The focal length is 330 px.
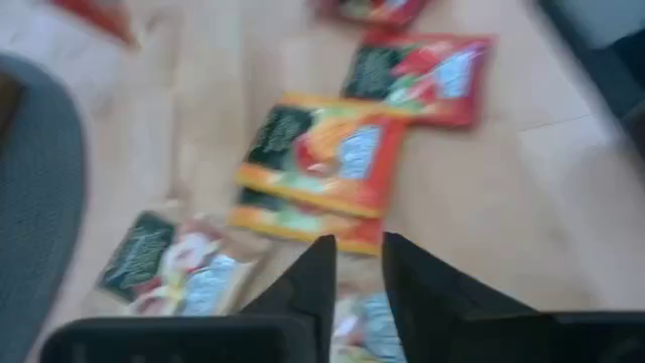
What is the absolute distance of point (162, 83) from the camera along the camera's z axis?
0.227 m

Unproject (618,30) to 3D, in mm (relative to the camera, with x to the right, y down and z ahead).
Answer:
(169, -89, 187)

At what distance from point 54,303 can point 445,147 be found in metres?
0.219

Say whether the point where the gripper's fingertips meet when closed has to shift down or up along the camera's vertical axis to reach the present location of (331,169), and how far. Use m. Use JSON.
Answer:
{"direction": "up", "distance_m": 0.027}

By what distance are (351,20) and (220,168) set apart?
5.29 inches

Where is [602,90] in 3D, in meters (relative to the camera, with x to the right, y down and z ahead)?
(0.147, -0.051, 0.171)

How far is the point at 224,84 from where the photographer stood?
0.711 feet

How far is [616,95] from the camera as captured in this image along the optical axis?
168mm

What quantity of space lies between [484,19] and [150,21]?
0.824ft

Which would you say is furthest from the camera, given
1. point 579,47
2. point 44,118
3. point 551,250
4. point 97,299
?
point 44,118

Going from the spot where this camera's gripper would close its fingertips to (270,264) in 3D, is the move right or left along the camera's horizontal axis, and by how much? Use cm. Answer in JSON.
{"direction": "left", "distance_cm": 3.7}

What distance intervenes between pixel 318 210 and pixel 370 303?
0.163 ft

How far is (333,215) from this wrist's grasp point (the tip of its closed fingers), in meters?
0.050

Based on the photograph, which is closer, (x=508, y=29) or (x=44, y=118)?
(x=508, y=29)

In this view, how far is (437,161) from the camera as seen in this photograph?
168 millimetres

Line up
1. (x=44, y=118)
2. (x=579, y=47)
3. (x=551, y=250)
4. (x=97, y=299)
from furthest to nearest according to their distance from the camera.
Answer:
(x=44, y=118), (x=579, y=47), (x=97, y=299), (x=551, y=250)

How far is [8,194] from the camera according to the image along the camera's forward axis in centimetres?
20.3

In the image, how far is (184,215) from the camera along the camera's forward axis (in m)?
0.175

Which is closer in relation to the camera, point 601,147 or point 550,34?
point 601,147

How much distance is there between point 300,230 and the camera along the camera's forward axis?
0.161 metres

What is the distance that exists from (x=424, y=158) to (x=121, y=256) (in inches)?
6.55

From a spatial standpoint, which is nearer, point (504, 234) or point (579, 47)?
point (504, 234)

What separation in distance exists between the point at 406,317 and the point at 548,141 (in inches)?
5.31

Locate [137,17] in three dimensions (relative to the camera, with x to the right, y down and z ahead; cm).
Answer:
(-15.5, -13.9, 26.8)

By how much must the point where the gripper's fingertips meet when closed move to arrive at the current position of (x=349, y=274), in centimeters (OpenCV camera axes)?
(0.1, 2.1, 3.8)

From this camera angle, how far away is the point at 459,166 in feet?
0.543

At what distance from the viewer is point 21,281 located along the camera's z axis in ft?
0.575
